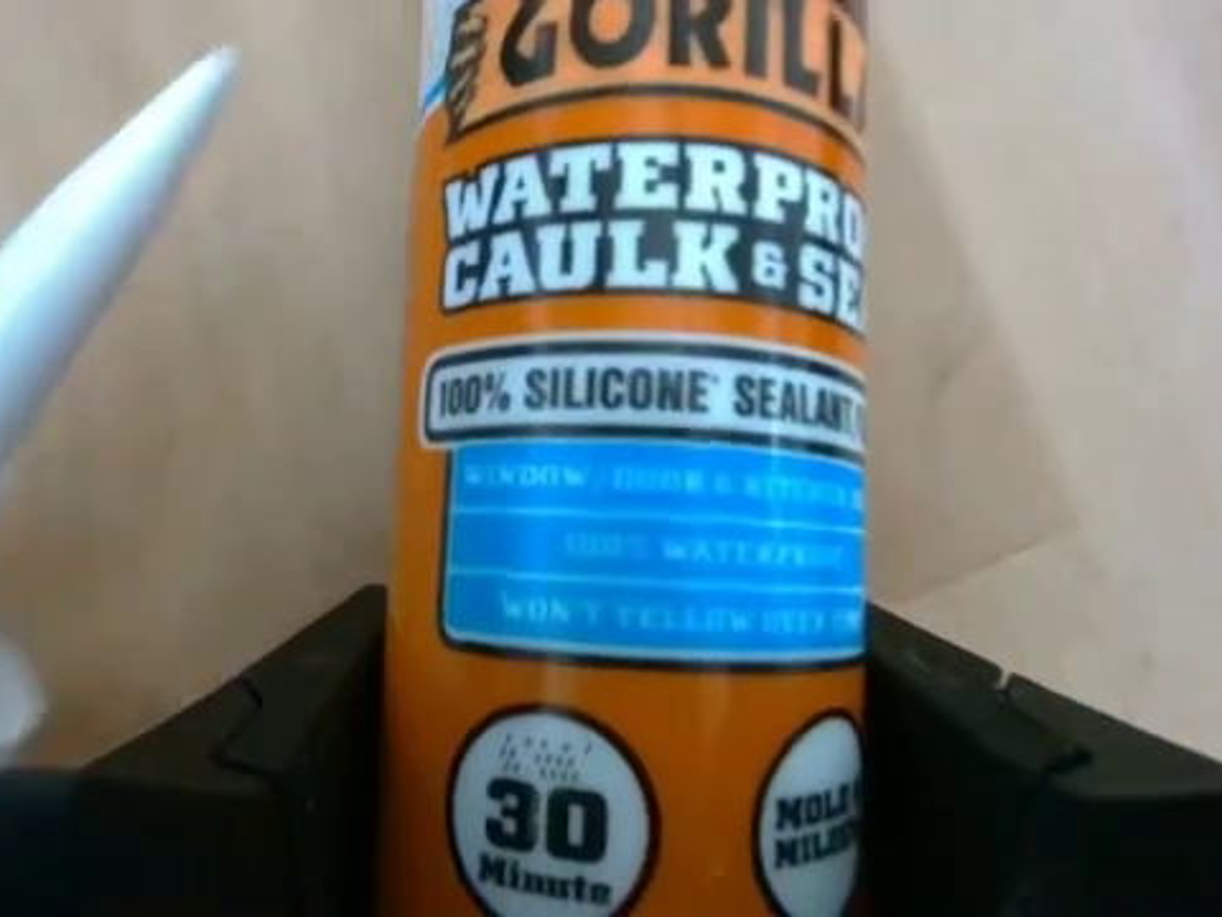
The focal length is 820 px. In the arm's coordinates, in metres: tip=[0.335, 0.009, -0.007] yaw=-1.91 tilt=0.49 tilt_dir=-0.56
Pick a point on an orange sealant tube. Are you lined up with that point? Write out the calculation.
Orange sealant tube: pixel (622, 775)
Spot straight below the gripper: (588, 606)
Gap right in the picture: about -0.007 m (measured parallel to the ground, though from here the point appears right of the landing spot)
Gap up in the picture: about -0.011 m
Picture right, in the arm's axes = (cos(yaw), sin(yaw)) = (cos(-1.91), sin(-1.91)) = (-0.333, -0.943)
Picture up, in the arm's axes = (-sin(yaw), cos(yaw)) = (0.943, -0.333)
Move = gap right * picture right + gap up * picture up = -0.007 * (-0.333, -0.943) + (-0.011) * (0.943, -0.333) = (-0.008, 0.010) m
Target = tip + move = (0.335, 0.009) + (-0.008, 0.010) = (0.327, 0.019) m
Length of the move = sqrt((-0.008)^2 + 0.010^2) = 0.013 m
Lined up (within 0.02 m)? 0.013 < 0.02, so yes
